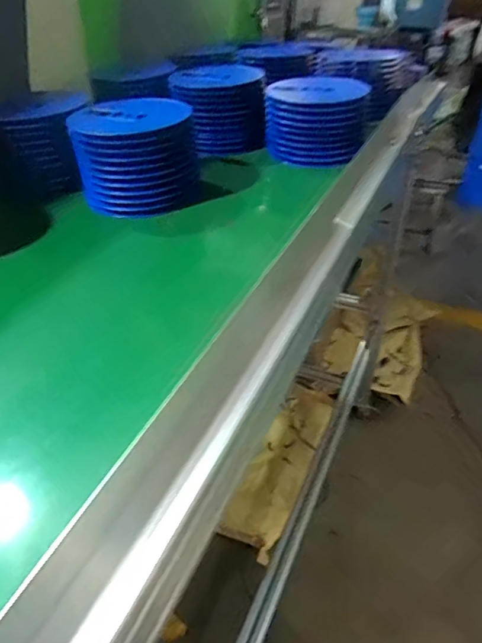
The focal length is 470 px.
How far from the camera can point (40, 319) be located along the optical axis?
73.1 cm

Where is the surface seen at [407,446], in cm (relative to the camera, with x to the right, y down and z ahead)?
(62.6, 47.0, 176.2)

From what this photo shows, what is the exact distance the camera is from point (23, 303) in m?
0.721

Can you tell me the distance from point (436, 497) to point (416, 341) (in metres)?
0.827

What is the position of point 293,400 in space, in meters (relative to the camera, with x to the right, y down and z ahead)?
(0.213, 0.321, 1.899)

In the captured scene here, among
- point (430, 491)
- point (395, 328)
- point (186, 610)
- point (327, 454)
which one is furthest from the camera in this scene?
point (395, 328)

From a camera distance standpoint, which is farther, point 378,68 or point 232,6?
point 232,6

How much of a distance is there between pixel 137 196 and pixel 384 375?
5.087ft

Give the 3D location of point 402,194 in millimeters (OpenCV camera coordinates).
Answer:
(448, -353, 1300)

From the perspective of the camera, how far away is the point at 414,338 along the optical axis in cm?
228.9

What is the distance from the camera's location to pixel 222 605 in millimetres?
1314

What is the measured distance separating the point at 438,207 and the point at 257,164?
7.124ft

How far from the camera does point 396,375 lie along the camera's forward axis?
6.604ft

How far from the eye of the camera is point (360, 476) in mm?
1701

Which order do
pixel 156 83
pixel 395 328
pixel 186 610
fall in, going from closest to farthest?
pixel 156 83 → pixel 186 610 → pixel 395 328

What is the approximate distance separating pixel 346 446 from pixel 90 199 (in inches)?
54.30

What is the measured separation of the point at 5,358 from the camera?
700mm

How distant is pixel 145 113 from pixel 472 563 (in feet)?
5.482

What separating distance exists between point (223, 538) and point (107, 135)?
1.190 metres

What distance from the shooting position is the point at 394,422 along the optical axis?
1.794 m

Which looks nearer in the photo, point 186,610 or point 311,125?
point 311,125

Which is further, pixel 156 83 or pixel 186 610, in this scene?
pixel 186 610

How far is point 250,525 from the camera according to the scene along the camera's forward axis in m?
1.439
